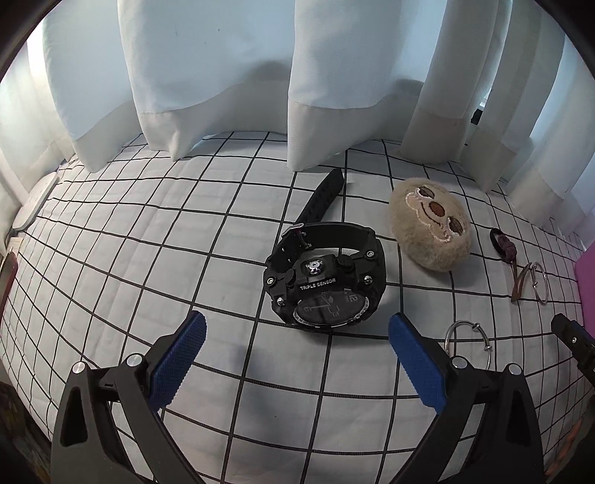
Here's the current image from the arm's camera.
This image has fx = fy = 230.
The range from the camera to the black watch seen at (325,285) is 96 millimetres.
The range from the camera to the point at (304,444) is 97 millimetres.
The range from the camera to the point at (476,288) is 148 millimetres.
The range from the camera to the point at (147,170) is 221 millimetres.
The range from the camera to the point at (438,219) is 133 millimetres.
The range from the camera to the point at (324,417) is 107 millimetres.
